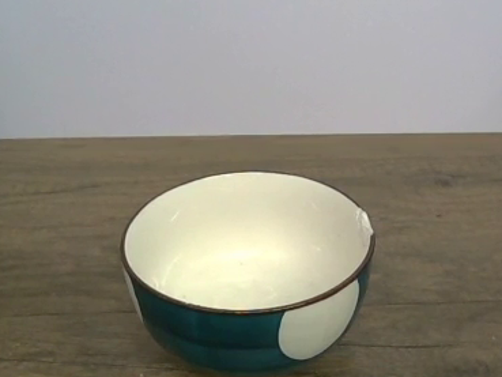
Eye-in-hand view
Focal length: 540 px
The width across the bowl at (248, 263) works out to 10.1 cm.
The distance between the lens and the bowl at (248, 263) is 28.9 cm.
